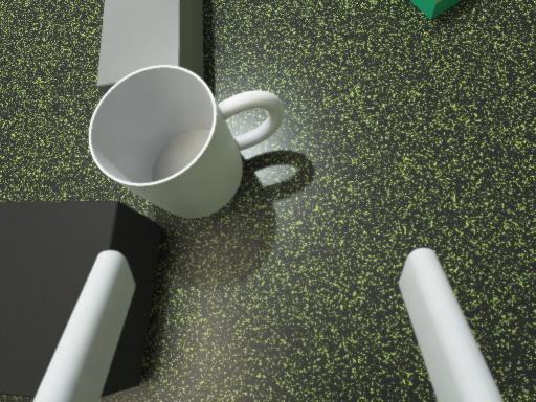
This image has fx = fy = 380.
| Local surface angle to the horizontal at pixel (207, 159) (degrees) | 90 |
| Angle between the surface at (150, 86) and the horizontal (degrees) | 89 |
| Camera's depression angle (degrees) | 70 |
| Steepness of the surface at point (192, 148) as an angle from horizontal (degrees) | 0 |
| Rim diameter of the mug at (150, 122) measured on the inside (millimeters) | 72 |
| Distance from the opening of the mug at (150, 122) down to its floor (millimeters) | 70 |
